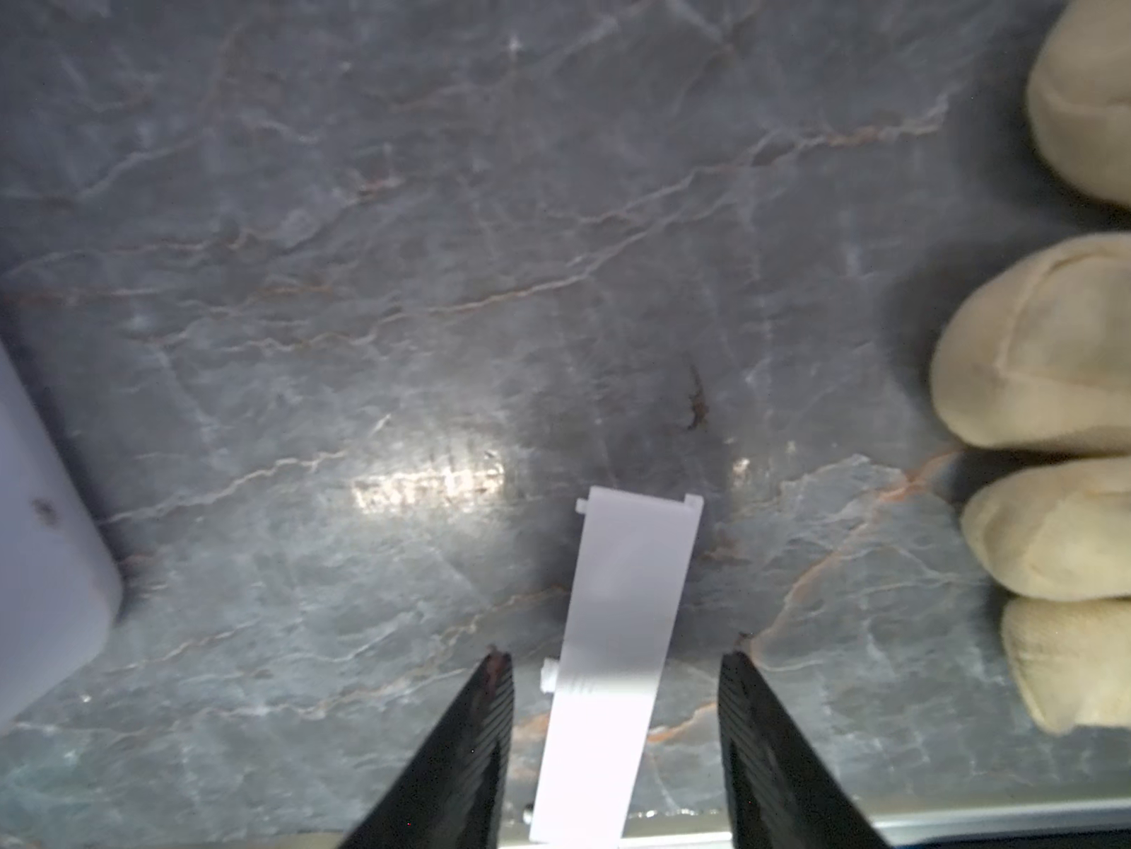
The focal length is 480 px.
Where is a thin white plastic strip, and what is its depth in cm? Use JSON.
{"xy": [639, 532], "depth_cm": 10.5}
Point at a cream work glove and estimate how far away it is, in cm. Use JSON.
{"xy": [1115, 355], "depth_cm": 8.0}
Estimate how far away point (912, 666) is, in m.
0.115
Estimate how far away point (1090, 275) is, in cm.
7.5
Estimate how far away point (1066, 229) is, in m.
0.090
